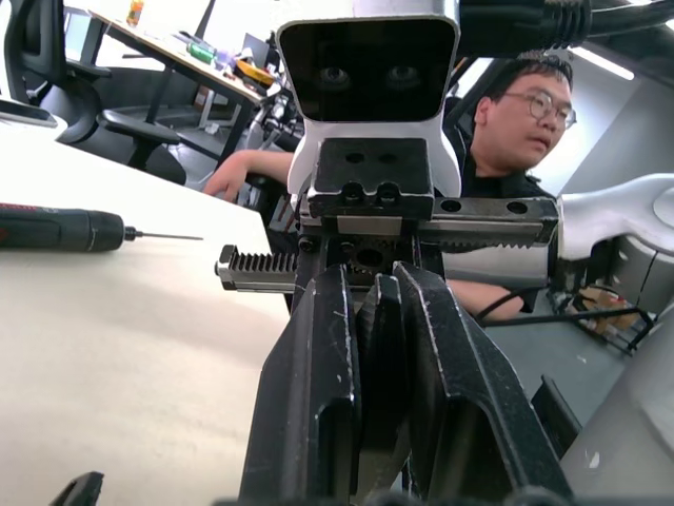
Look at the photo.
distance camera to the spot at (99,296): 34.6cm
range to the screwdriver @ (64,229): 36.5cm
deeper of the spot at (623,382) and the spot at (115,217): the spot at (115,217)
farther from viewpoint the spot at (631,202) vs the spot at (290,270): the spot at (631,202)
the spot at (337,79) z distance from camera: 11.3cm
